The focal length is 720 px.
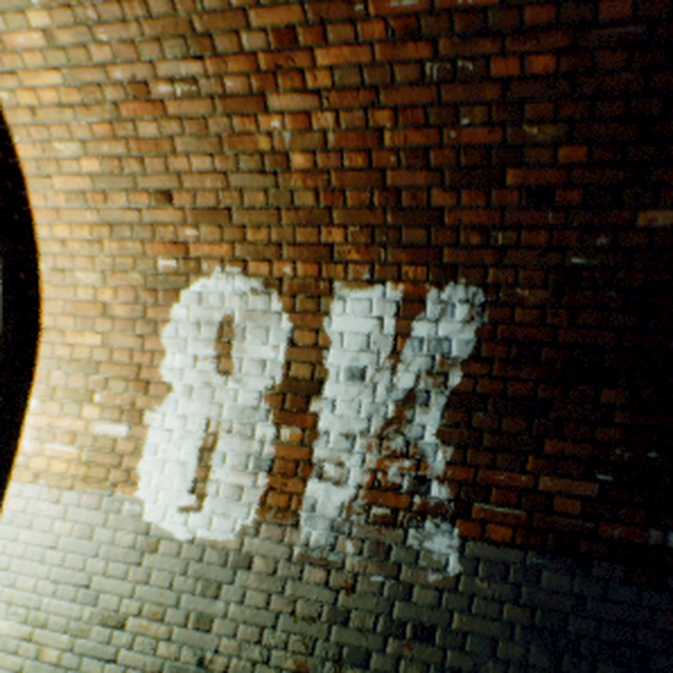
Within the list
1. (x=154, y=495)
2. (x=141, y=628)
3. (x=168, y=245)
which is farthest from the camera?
(x=168, y=245)

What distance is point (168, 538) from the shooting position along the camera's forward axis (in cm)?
415

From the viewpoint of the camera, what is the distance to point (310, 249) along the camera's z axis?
418cm

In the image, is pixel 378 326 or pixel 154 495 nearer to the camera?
pixel 378 326

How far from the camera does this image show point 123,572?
4177 mm

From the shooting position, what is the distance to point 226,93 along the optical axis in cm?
416

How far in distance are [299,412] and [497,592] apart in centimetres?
150

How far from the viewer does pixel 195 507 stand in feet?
13.6

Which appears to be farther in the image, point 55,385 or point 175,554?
point 55,385

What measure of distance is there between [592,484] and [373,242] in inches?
67.3

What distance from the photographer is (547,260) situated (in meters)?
3.61

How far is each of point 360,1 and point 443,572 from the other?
270cm

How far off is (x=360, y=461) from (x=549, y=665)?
143 centimetres

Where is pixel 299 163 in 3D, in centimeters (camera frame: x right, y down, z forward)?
(-17, -87, 412)

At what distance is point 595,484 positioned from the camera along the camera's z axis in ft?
10.9

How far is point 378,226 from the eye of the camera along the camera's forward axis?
157 inches

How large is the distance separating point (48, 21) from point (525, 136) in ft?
8.60

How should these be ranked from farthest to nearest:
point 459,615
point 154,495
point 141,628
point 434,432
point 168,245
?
point 168,245
point 154,495
point 141,628
point 434,432
point 459,615

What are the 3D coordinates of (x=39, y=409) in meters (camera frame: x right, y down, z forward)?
(-1.89, 0.51, 4.87)

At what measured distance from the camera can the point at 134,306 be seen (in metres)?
4.72

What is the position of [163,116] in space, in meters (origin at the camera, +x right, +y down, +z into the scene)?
(-0.91, -1.15, 4.39)

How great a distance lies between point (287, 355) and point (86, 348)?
1.44m

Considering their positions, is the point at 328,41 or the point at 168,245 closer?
the point at 328,41
